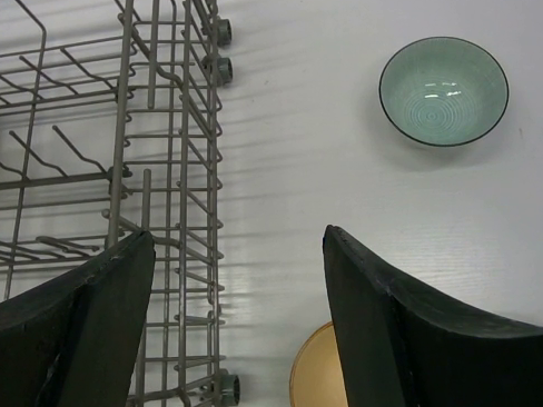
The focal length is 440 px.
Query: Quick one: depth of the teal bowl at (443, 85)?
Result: 42.4 centimetres.
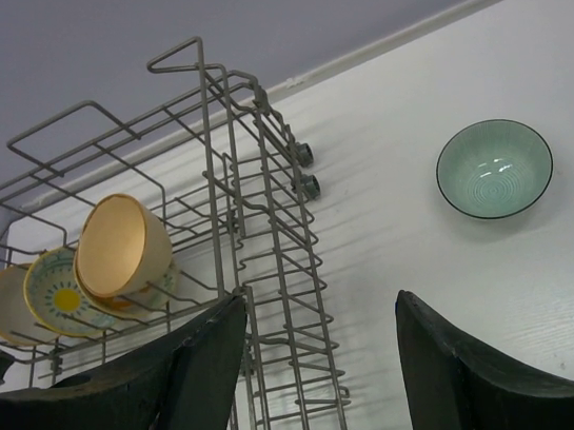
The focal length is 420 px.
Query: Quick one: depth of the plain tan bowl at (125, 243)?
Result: 46.3 centimetres.
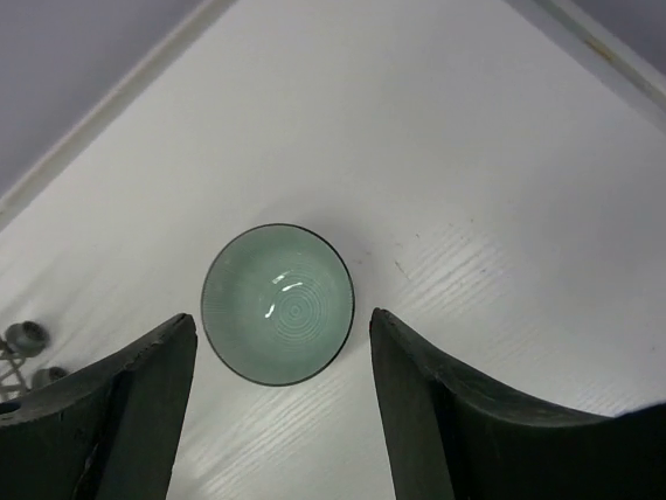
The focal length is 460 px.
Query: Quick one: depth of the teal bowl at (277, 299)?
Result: 36.7 centimetres.
